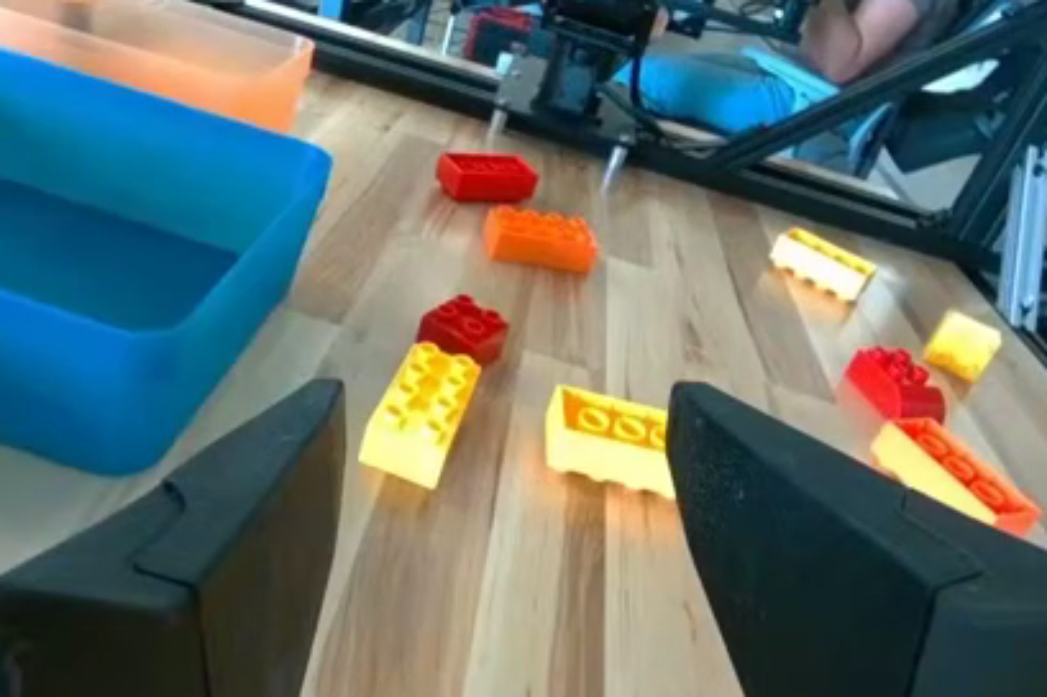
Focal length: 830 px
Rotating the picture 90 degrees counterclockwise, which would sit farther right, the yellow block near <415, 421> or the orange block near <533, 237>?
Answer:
the yellow block
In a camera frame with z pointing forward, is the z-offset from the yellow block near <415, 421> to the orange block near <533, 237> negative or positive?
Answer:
positive
